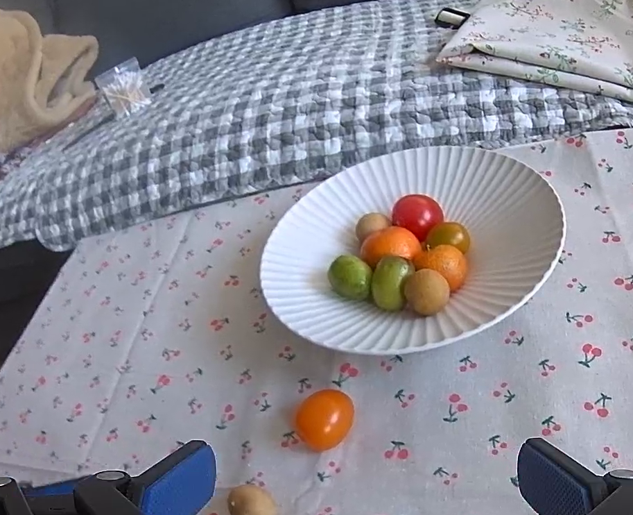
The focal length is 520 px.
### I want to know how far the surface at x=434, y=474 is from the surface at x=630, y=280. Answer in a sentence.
Taking depth into account, the surface at x=434, y=474 and the surface at x=630, y=280 are 186 millimetres apart.

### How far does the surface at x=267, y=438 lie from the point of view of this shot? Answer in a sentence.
The surface at x=267, y=438 appears at a camera distance of 308 millimetres.

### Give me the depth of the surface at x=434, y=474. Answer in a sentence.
The image puts the surface at x=434, y=474 at a depth of 253 millimetres.

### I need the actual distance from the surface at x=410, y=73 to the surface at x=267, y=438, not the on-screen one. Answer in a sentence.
Measured point to point, the surface at x=410, y=73 and the surface at x=267, y=438 are 394 millimetres apart.

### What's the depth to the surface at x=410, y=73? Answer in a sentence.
The camera is separated from the surface at x=410, y=73 by 518 millimetres.

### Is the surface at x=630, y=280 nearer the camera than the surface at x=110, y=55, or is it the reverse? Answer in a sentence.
Between the surface at x=110, y=55 and the surface at x=630, y=280, the nearer to the camera turns out to be the surface at x=630, y=280.

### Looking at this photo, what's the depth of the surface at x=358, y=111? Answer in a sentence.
The distance from the camera to the surface at x=358, y=111 is 505 millimetres.

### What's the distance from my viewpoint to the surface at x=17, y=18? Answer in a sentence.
In this image, the depth of the surface at x=17, y=18 is roughly 1015 millimetres.

